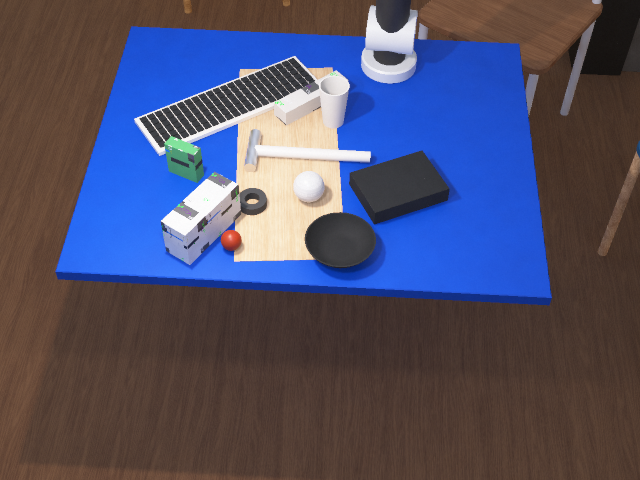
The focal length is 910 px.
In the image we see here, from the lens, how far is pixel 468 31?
2709 mm

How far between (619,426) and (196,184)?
128.2 centimetres

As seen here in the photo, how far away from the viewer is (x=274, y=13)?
11.514 feet

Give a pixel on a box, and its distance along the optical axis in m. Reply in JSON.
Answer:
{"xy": [184, 159], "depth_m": 1.952}

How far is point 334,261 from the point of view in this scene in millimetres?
1849

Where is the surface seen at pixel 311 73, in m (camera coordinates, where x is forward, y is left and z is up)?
(2.208, 0.021, 0.403)

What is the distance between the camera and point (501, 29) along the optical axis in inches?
106.94

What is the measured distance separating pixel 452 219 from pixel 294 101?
470mm

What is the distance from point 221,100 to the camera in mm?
2138

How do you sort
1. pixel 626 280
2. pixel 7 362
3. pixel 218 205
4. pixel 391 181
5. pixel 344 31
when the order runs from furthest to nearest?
1. pixel 344 31
2. pixel 626 280
3. pixel 7 362
4. pixel 391 181
5. pixel 218 205

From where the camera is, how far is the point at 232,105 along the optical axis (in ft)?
6.984

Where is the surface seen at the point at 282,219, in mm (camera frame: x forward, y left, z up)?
(1926, 79, 43)

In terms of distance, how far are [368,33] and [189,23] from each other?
4.955 feet

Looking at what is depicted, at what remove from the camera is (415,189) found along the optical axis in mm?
1933

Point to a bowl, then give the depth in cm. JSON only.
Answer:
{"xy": [340, 240], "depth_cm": 188.5}

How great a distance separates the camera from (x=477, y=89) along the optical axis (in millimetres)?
2199

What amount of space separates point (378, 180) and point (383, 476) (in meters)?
0.801

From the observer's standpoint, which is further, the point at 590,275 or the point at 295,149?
the point at 590,275

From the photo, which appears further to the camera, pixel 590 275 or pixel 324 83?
pixel 590 275
